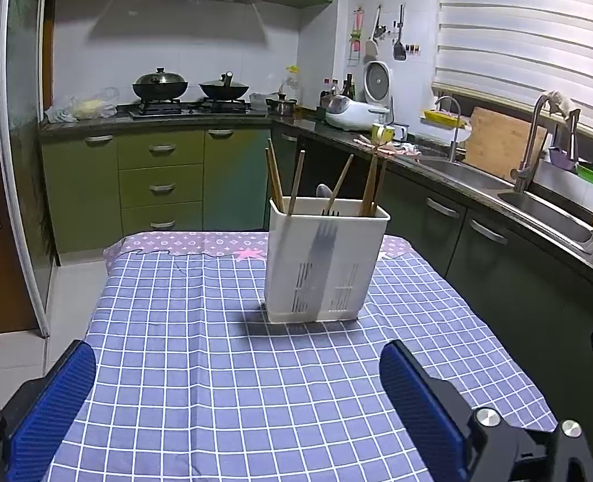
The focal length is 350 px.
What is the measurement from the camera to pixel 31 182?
3.936 feet

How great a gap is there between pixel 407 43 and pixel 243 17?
114.1 cm

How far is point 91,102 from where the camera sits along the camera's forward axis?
1.56 meters

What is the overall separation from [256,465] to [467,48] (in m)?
1.88

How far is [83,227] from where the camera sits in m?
1.62

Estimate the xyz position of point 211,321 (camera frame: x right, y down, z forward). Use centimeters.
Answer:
(-11.1, 10.7, 43.9)

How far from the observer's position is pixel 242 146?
1.90 metres

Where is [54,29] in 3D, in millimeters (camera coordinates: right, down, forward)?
(-1399, -1334, 1435)

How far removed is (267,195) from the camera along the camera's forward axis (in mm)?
2123

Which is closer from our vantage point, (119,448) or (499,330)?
(119,448)

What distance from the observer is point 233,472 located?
25.6cm

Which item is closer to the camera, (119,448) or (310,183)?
(119,448)

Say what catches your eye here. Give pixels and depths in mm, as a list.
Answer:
- worktop [218,443]: 280 mm

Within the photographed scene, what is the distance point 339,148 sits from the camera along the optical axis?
1.44 metres

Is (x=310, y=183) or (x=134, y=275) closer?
(x=134, y=275)

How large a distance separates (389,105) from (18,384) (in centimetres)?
222.4

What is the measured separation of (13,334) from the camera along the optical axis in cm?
111.8

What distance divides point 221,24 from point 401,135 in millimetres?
1404
